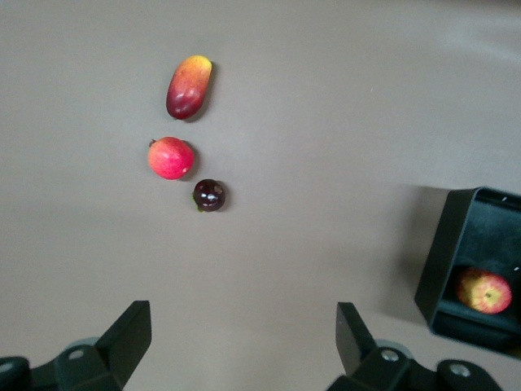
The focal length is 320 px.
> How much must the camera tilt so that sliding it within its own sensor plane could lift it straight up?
81 degrees.
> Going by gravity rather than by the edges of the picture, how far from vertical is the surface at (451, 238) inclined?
5 degrees.
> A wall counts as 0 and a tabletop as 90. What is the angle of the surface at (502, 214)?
89 degrees.
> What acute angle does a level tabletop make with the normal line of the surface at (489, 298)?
88 degrees.
